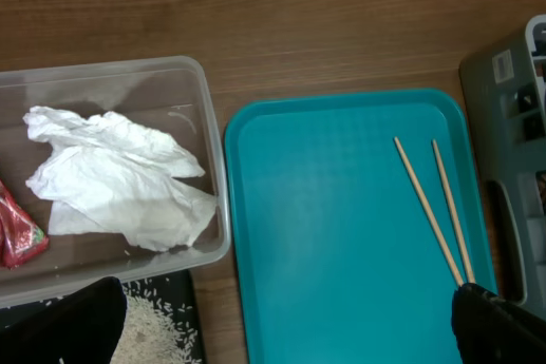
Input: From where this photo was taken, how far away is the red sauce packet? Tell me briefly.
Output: Looks like 33.3 centimetres.
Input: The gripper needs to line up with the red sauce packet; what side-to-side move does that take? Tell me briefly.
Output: Approximately 26.4 centimetres left.
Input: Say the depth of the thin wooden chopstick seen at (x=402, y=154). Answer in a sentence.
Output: It's about 43.2 centimetres away.
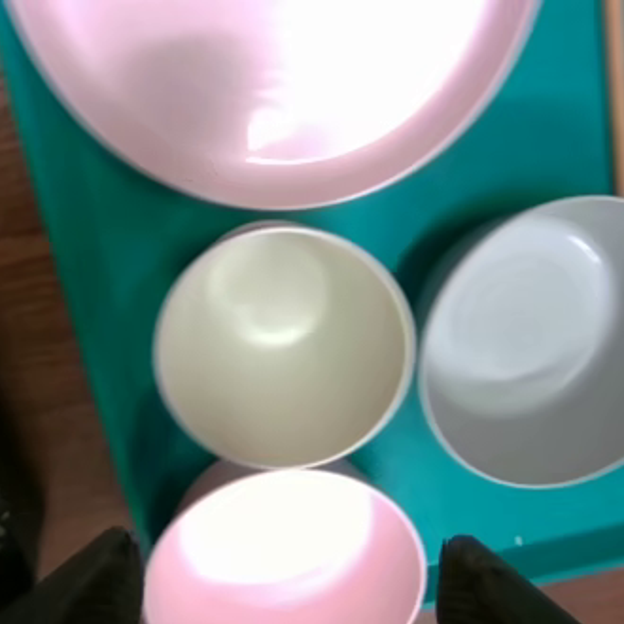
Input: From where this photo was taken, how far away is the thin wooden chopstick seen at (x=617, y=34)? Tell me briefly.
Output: Looks like 24.2 centimetres.
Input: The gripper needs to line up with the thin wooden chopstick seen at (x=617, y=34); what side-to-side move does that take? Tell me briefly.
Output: Approximately 13.0 centimetres right.
